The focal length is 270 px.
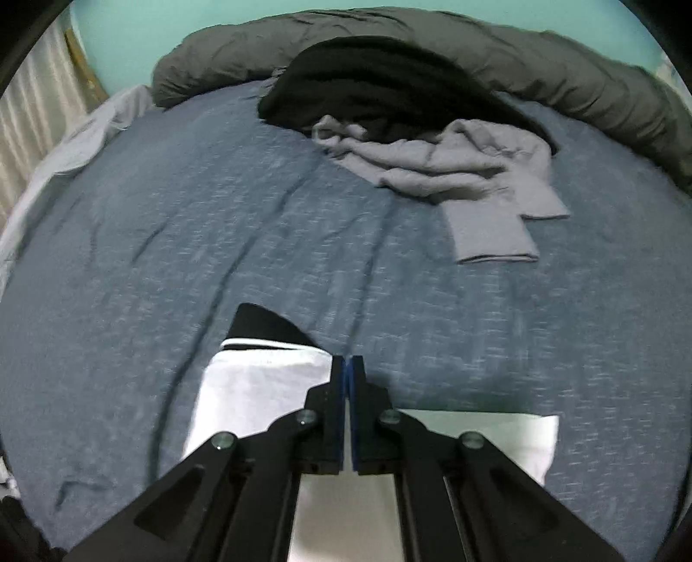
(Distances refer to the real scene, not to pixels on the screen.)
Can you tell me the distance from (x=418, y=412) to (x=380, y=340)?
0.170 ft

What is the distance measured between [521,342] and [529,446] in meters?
0.073

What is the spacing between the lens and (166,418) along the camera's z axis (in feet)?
0.502

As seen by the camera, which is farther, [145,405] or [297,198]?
[297,198]

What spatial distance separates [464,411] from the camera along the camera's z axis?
14.3 centimetres

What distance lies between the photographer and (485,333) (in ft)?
0.543

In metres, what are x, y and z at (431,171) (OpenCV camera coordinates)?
(0.072, -0.116, 0.212)

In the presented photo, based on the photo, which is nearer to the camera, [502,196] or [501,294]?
[501,294]

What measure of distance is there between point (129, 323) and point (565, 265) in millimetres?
411

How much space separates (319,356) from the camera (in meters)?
0.131

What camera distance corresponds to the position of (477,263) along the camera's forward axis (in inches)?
7.59

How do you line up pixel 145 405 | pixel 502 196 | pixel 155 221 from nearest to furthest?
1. pixel 145 405
2. pixel 502 196
3. pixel 155 221

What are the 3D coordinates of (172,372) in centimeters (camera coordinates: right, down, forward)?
(-13.8, 5.5, 16.9)

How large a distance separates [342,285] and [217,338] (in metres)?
0.101

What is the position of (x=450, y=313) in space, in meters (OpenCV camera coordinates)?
(0.068, 0.008, 0.175)

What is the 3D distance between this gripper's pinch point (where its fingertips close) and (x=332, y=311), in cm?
6.3

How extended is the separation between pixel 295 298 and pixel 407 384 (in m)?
0.097

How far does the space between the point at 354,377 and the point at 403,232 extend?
144mm

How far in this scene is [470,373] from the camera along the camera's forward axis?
6.06 inches

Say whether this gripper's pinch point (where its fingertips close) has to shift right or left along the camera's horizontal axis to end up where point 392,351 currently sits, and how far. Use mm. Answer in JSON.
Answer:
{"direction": "right", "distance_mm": 25}

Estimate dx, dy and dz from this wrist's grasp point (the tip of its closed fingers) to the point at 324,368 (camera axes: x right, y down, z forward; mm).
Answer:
(-14, -4, 0)

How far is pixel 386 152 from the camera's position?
0.227m

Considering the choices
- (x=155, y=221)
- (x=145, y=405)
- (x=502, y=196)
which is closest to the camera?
(x=145, y=405)

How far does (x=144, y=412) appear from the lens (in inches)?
6.09

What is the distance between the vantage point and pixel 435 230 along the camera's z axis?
0.212 m

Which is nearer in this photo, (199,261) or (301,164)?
(199,261)

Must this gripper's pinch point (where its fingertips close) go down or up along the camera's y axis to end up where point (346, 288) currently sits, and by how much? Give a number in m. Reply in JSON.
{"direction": "up", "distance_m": 0.046}
